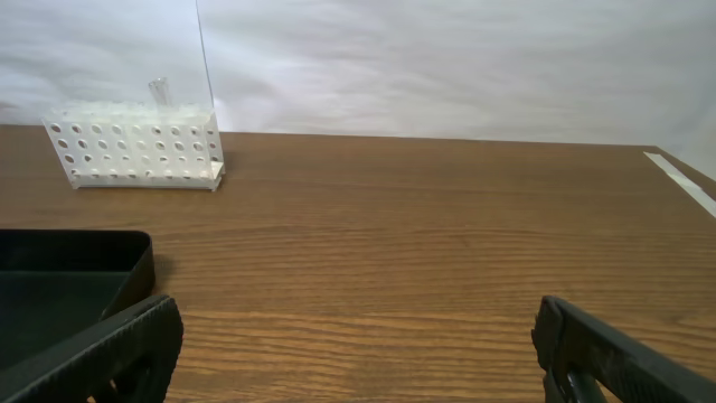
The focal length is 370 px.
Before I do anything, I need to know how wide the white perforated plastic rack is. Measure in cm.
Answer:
Around 10.1 centimeters, I'd say.
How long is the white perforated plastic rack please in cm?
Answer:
19.1 centimeters.
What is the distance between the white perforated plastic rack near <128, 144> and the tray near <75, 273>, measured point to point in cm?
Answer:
Close to 16.6 centimeters.
